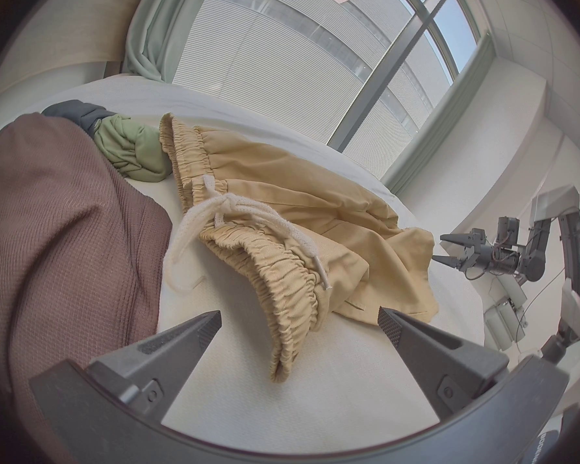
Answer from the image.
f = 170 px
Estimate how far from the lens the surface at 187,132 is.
Around 142 millimeters.
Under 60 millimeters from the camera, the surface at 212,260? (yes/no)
No
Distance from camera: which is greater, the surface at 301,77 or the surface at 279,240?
That's the surface at 301,77.
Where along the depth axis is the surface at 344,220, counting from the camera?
It's 237 millimeters away.
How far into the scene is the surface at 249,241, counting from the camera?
Maybe 94 millimeters.
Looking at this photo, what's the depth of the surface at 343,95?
I'd say 1049 millimeters.
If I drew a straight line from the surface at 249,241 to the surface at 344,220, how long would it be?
178 millimeters or so.
